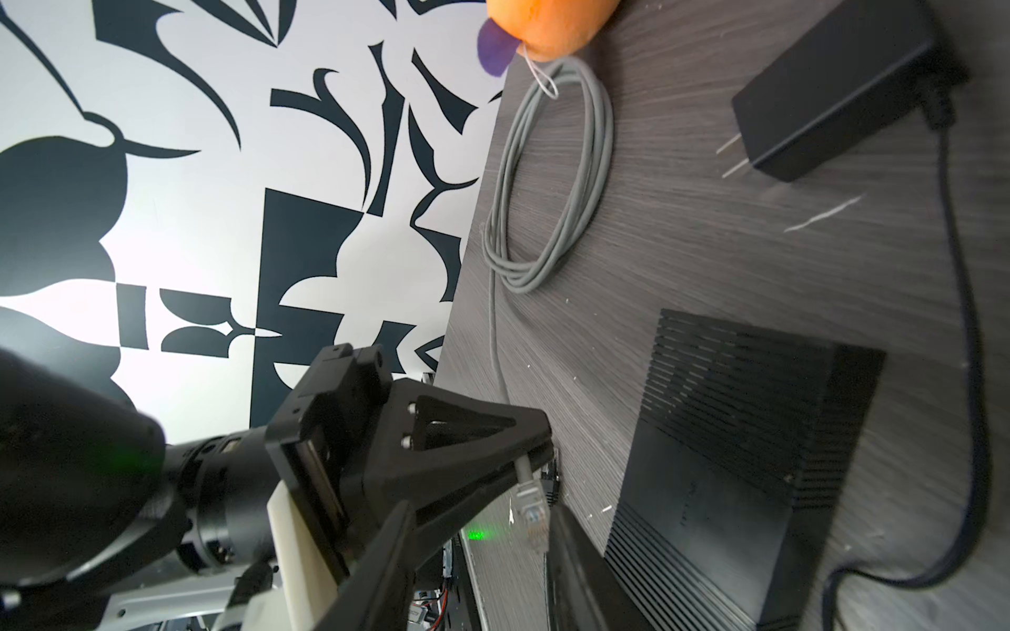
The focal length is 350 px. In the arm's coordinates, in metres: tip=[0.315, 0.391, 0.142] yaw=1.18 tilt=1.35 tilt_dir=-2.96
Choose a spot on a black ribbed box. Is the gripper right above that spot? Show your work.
Black ribbed box: at (755, 399)
Where the gripper would land: (725, 518)
Offset right in the picture: about 0.025 m
Offset up in the picture: about 0.034 m
Picture right, in the arm's axes = (cos(yaw), sin(yaw)) = (cos(1.18), sin(1.18)) = (0.381, 0.925)
Picture up, in the arm's axes = (-sin(yaw), cos(yaw)) = (-0.925, 0.381)
Move = offset right * picture right + offset up * picture up = 0.025 * (0.381, 0.925) + 0.034 * (-0.925, 0.381) = (-0.022, 0.036) m
Goal = tip + move = (0.315, 0.391) + (-0.022, 0.036) = (0.293, 0.427) m
Length of the move = sqrt((-0.022)^2 + 0.036^2) = 0.042 m
Lined up (within 0.02 m)? 0.042 >= 0.02, so no
